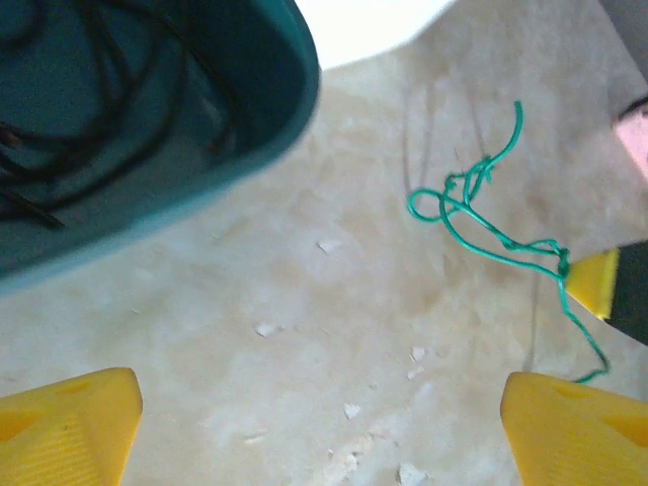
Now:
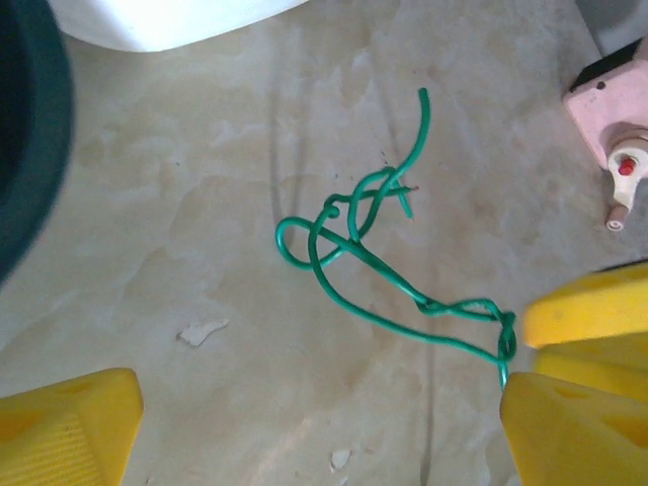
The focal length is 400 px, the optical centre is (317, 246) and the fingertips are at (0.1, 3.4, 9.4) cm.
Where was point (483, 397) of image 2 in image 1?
[532, 343]
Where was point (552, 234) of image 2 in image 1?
[598, 232]
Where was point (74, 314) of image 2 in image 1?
[260, 217]
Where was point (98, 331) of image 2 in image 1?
[272, 230]
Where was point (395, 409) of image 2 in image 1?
[459, 331]
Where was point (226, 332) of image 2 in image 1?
[346, 249]
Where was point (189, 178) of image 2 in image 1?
[328, 149]
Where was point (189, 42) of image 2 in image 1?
[331, 66]
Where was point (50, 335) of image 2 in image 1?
[247, 227]
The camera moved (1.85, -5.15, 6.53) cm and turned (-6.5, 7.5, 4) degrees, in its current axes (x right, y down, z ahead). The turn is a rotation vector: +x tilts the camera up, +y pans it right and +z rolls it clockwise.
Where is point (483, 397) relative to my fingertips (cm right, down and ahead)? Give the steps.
Match in image 1: (532, 343)
Lens distortion: small
With the camera's turn undone = (532, 343) rotated by (6.5, -7.5, -4) degrees = (470, 280)
Disparity in y = 280 - 397 = -117 px
Pixels from centre = 280 - 246 = 34 px
Depth = (focal length * move down - pixels from centre * move ahead) / disparity = (400 * (-5.15) - 34 * 6.53) / (-117) = (-2060 - 222.02) / (-117) = -2282.02 / (-117) = 19.5 cm
Right of the camera = (x - centre x) * depth / focal length = (483 - 317) * 19.5 / 400 = 8.1 cm
Down from the camera = (y - centre y) * depth / focal length = (397 - 246) * 19.5 / 400 = 7.4 cm
Offset = (right, down, depth) - fingertips = (8.1, 7.4, 19.5) - (0.1, 3.4, 9.4) = (8.0, 4.0, 10.1) cm
Would closing now pinch that exact spot? no
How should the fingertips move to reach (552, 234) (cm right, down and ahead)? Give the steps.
Match in image 1: (598, 232)
Lens distortion: small
With the camera's turn undone = (598, 232) rotated by (6.5, -7.5, -4) degrees = (526, 172)
Disparity in y = 172 - 234 = -62 px
Pixels from centre = 172 - 246 = -74 px
Depth = (focal length * move down - pixels from centre * move ahead) / disparity = (400 * (-5.15) - (-74) * 6.53) / (-62) = (-2060 - (-483.22)) / (-62) = -1576.78 / (-62) = 25.4 cm
Right of the camera ≈ 15.1 cm
Down from the camera ≈ -0.8 cm
Offset = (right, down, depth) - fingertips = (15.1, -0.8, 25.4) - (0.1, 3.4, 9.4) = (15.0, -4.2, 16.0) cm
Would closing now pinch that exact spot? no
